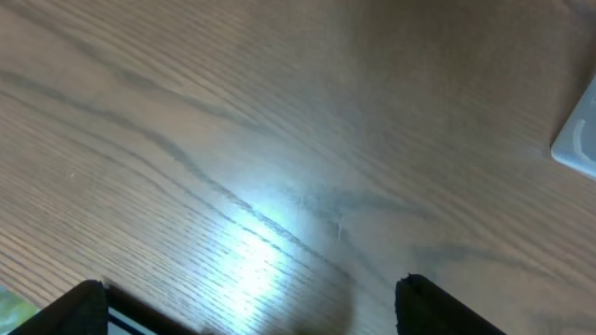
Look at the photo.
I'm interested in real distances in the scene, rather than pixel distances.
Query: Between point 502,285 and point 34,131, how far is it?
Result: Estimated: 43.2 cm.
Query: I want to know how far point 449,274 is from the camera.
Result: It's roughly 34.3 cm from the lens.
Query: What's the distance from my viewpoint to point 502,285?
Result: About 34.1 cm from the camera.
Query: Can you tell if point 492,57 is more than 10 cm away from the camera? Write 1 for yes and 0 for no.
Result: 1
Query: So how far away from us is point 342,304 in this picture?
Result: Its depth is about 35.6 cm.
